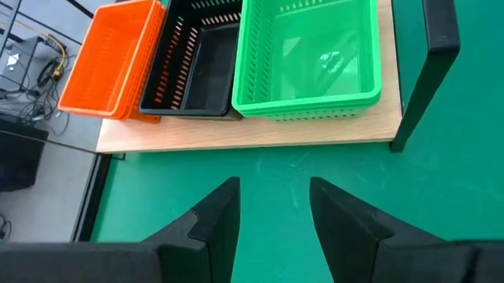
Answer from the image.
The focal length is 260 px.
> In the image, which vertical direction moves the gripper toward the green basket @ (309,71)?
up
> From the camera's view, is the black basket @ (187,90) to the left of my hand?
yes
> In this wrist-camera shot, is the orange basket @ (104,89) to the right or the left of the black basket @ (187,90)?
left
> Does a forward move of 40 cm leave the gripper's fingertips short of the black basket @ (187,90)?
no
